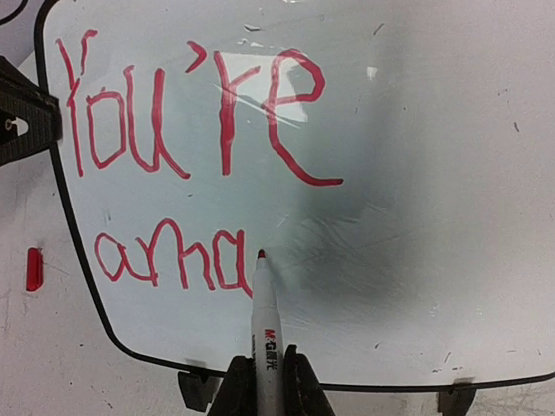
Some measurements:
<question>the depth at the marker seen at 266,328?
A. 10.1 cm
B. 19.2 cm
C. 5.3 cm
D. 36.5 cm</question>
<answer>A. 10.1 cm</answer>
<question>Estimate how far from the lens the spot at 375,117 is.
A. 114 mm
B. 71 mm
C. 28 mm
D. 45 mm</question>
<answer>A. 114 mm</answer>
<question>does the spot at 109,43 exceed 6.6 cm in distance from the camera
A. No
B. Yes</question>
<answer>B. Yes</answer>
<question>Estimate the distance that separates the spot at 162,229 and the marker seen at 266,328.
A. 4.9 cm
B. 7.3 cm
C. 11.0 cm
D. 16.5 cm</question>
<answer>B. 7.3 cm</answer>
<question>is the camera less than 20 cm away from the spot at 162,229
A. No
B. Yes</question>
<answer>B. Yes</answer>
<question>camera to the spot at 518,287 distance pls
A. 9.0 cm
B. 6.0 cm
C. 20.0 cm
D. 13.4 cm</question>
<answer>D. 13.4 cm</answer>
